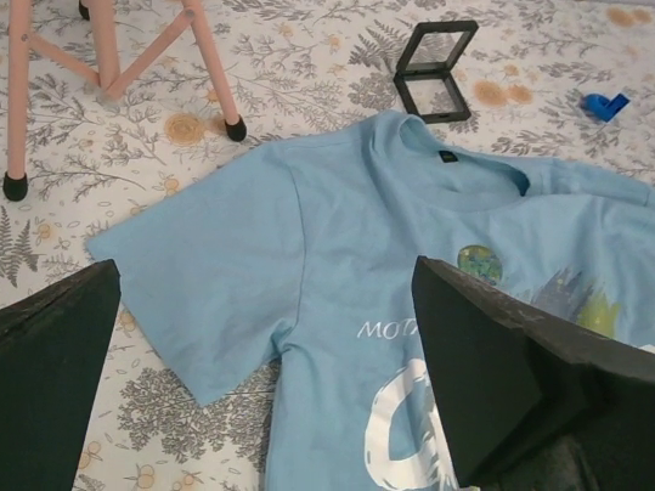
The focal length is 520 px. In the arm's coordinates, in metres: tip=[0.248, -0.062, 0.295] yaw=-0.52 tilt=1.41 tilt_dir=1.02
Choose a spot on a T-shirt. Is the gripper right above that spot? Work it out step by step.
T-shirt: at (265, 260)
Where the gripper would land: (213, 422)
Offset right in the picture ≈ 0.037 m
Offset up in the picture ≈ 0.134 m
Picture right, in the arm's axes = (cos(yaw), sin(yaw)) = (cos(-0.52), sin(-0.52)) = (0.868, -0.497)
Picture up, in the arm's axes = (-sin(yaw), cos(yaw)) = (0.497, 0.868)
Move = offset right · picture right + offset up · picture up = 0.037 · (0.868, -0.497) + 0.134 · (0.497, 0.868) = (0.099, 0.098) m
New position = tip + move = (0.248, -0.062) + (0.099, 0.098) = (0.347, 0.036) m
Length of the move = √(0.099² + 0.098²) = 0.139 m
Lined up (within 0.02 m)? 0.139 ≥ 0.02, so no
